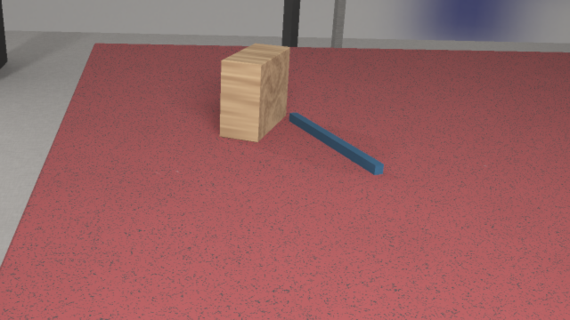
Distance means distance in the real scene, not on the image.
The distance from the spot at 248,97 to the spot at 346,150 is 0.097 m.
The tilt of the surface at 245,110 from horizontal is 90°.
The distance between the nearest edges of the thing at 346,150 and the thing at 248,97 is 0.007 m.
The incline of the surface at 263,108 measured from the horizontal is 90°.
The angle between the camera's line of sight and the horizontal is 21°.
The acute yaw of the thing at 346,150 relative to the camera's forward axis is 28°.
